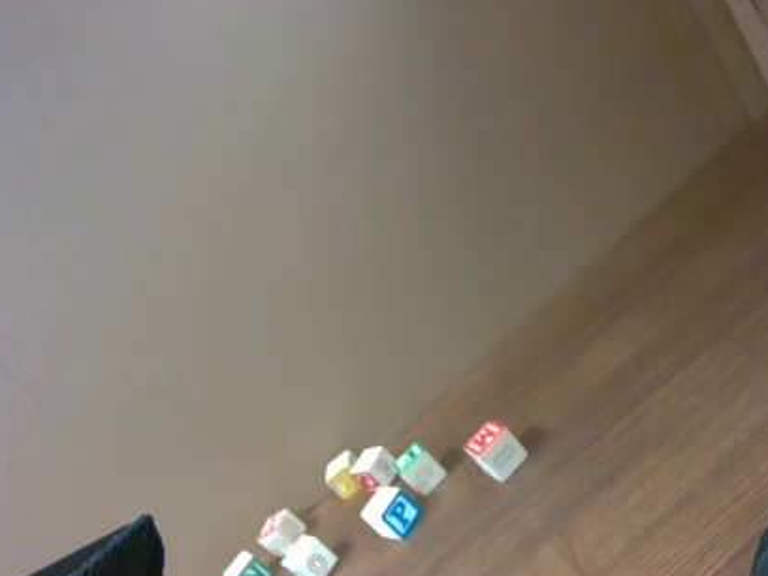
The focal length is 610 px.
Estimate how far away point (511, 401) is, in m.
0.538
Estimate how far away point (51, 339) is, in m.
0.548
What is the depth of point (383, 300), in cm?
61.5
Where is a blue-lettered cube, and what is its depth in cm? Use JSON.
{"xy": [394, 511], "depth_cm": 48.4}
